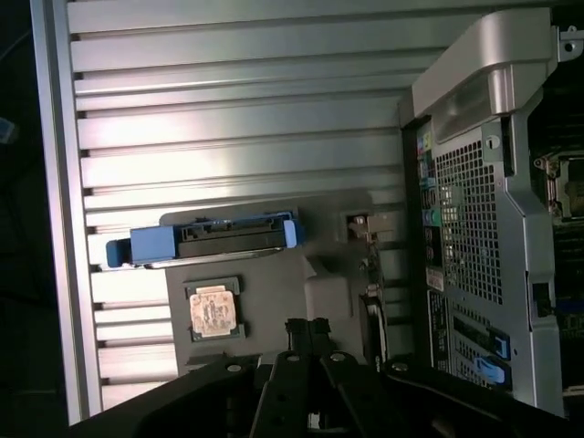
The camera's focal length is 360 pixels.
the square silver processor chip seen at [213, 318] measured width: 4.3 cm
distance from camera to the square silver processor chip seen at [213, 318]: 34.9 cm
